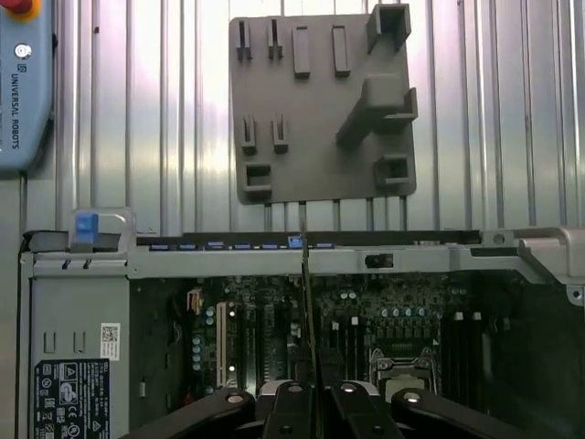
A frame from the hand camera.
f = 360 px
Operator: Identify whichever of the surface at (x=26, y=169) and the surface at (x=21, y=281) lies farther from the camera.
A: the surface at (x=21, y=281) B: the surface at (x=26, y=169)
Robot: B
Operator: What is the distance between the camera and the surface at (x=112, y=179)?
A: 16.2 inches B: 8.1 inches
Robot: A
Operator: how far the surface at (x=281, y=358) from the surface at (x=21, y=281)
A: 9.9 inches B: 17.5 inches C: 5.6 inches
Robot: A
